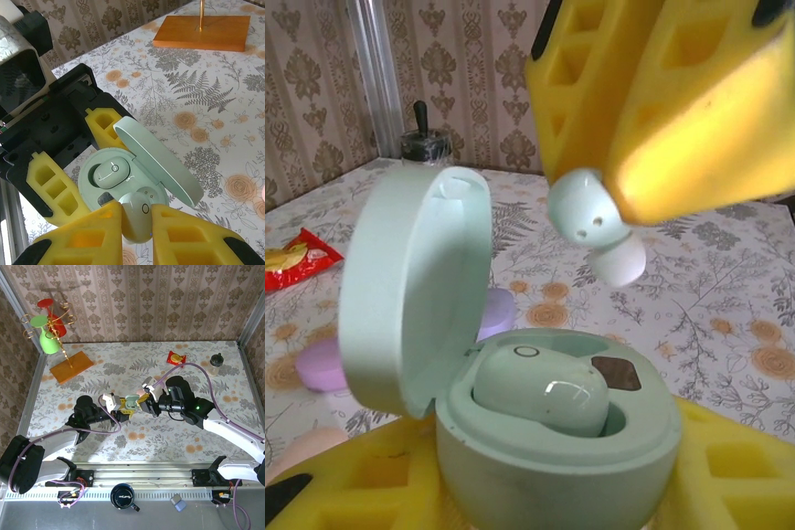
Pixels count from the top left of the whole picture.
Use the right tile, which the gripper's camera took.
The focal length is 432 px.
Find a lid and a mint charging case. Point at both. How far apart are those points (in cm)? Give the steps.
Lid: pixel (416, 292), depth ≈ 7.2 cm
Mint charging case: pixel (560, 442), depth ≈ 5.5 cm
Difference in the image plane ≈ 3.0 cm
Depth difference = 7.2 - 5.5 = 1.7 cm
Distance = √(difference in the image plane² + depth difference²) = √(3.0² + 1.7²) = 3.4 cm
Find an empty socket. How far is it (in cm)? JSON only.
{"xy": [576, 345], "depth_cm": 9.2}
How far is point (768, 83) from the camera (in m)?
0.069
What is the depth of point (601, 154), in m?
0.093
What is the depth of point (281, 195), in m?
0.639
